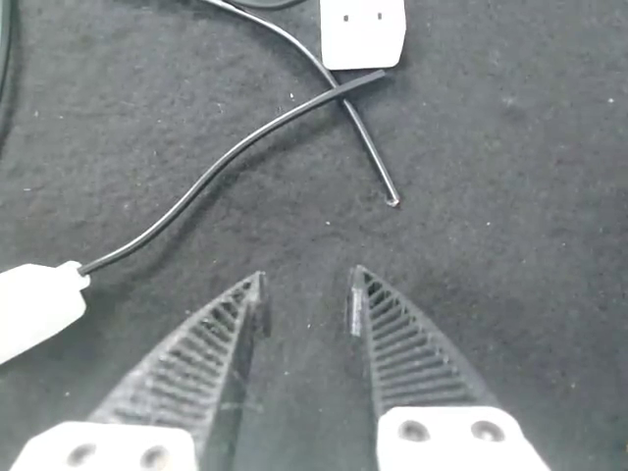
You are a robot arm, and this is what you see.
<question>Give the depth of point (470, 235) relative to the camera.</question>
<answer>16.4 cm.</answer>
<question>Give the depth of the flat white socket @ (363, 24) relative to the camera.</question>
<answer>16.1 cm.</answer>
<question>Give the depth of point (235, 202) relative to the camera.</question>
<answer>17.0 cm.</answer>
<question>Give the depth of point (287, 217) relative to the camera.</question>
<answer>16.8 cm.</answer>
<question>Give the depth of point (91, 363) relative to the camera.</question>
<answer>16.1 cm.</answer>
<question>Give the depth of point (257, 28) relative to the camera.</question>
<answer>18.3 cm.</answer>
